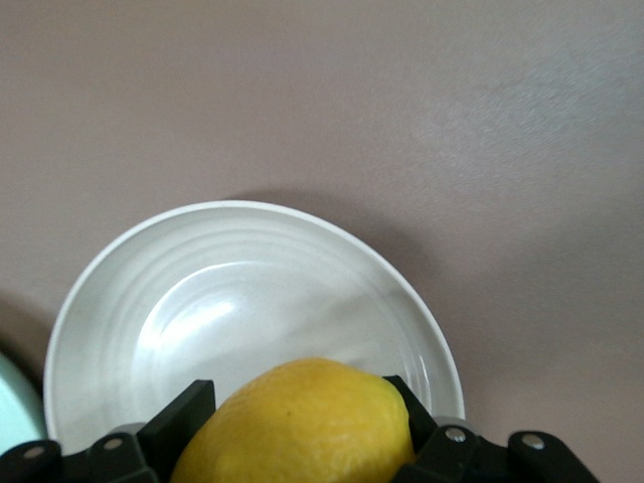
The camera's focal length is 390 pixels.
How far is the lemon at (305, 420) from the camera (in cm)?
12.0
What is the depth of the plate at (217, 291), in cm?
19.3
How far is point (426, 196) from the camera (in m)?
0.189
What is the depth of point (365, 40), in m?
0.189
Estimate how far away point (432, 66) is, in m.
0.186
